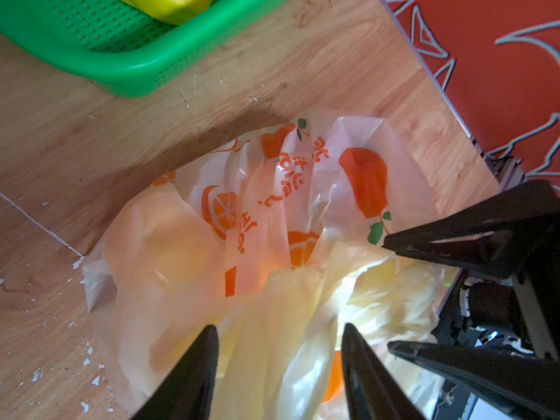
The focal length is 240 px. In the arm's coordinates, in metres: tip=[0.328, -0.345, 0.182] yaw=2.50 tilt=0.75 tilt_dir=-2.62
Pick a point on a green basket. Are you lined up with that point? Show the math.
Green basket: pixel (96, 38)
Where the gripper would land if lowered vertically: (220, 287)
Gap right in the image: about -0.133 m
Gap up in the image: about 0.226 m
Image right, in the arm's axes = (cos(yaw), sin(yaw)) = (cos(2.50), sin(2.50)) = (-0.801, 0.598)
Image up, in the arm's axes = (-sin(yaw), cos(yaw)) = (-0.598, -0.801)
Move = gap right * image right + gap up * image up = -0.133 * (-0.801, 0.598) + 0.226 * (-0.598, -0.801) = (-0.029, -0.261) m
New position = tip + move = (0.328, -0.345) + (-0.029, -0.261) = (0.299, -0.606) m
Distance to move = sqrt((-0.029)^2 + (-0.261)^2) = 0.263 m
Lined up (within 0.02 m)? 0.263 >= 0.02, so no
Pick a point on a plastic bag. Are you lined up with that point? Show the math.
Plastic bag: pixel (241, 235)
Where the gripper would land if lowered vertically: (220, 287)
Gap right in the image: about 0.001 m
Gap up in the image: about 0.044 m
Image right, in the arm's axes = (cos(yaw), sin(yaw)) = (cos(2.50), sin(2.50)) = (-0.801, 0.598)
Image up, in the arm's axes = (-sin(yaw), cos(yaw)) = (-0.598, -0.801)
Move = gap right * image right + gap up * image up = 0.001 * (-0.801, 0.598) + 0.044 * (-0.598, -0.801) = (-0.027, -0.035) m
New position = tip + move = (0.328, -0.345) + (-0.027, -0.035) = (0.301, -0.380) m
Distance to move = sqrt((-0.027)^2 + (-0.035)^2) = 0.044 m
Lined up (within 0.02 m)? 0.044 >= 0.02, so no
